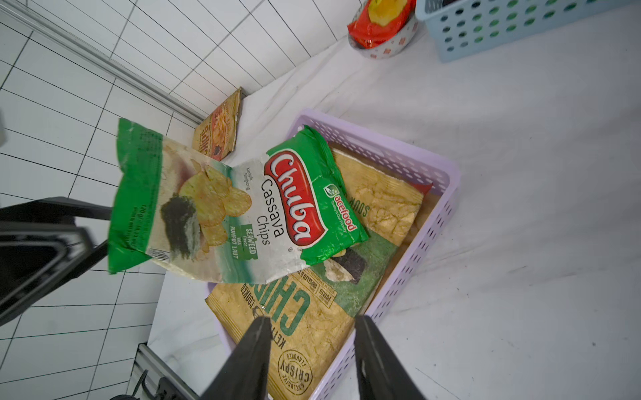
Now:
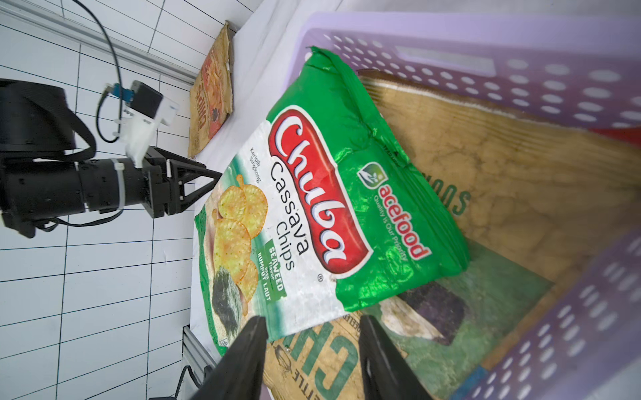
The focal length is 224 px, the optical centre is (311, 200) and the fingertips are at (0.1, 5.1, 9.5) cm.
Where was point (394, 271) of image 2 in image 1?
[338, 239]
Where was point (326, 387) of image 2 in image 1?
[287, 326]
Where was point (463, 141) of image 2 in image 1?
[368, 183]
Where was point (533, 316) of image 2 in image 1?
[391, 264]
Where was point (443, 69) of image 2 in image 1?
[367, 149]
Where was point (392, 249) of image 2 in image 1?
[339, 227]
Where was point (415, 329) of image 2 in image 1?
[341, 277]
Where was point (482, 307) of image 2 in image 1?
[371, 261]
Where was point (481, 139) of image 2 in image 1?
[375, 182]
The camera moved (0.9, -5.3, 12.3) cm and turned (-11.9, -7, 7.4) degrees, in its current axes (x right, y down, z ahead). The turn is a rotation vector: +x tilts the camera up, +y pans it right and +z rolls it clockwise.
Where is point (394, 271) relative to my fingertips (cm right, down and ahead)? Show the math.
In image 1: (338, 239)
Lens distortion: small
Without the rotation = (338, 239) rotated by (11.9, 7, -7.4) degrees = (368, 187)
Parallax in y = 187 - 271 = -84 px
Pixels from centre = 187 - 200 = -13 px
Depth = (focal length * move down - pixels from centre * move ahead) / parallax = (224 * (-5.3) - (-13) * 12.3) / (-84) = (-1187.2 - (-159.9)) / (-84) = -1027.3 / (-84) = 12.2 cm
Right of the camera: about 4.6 cm
Down from the camera: about 3.7 cm
Offset = (right, down, depth) - fingertips = (4.6, 3.7, 12.2) - (0.1, 5.1, 9.5) = (4.5, -1.4, 2.7) cm
Is that point where the fingertips would close? no
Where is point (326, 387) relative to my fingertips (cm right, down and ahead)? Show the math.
In image 1: (287, 326)
Lens distortion: small
Without the rotation = (287, 326) rotated by (11.9, 7, -7.4) degrees = (327, 271)
Parallax in y = 271 - 387 = -116 px
Pixels from centre = 271 - 200 = 71 px
Depth = (focal length * move down - pixels from centre * move ahead) / parallax = (224 * (-5.3) - 71 * 12.3) / (-116) = (-1187.2 - 873.3) / (-116) = -2060.5 / (-116) = 17.8 cm
Right of the camera: about 1.1 cm
Down from the camera: about 13.9 cm
Offset = (right, down, depth) - fingertips = (1.1, 13.9, 17.8) - (0.1, 5.1, 9.5) = (1.0, 8.8, 8.3) cm
Is that point where the fingertips would close? no
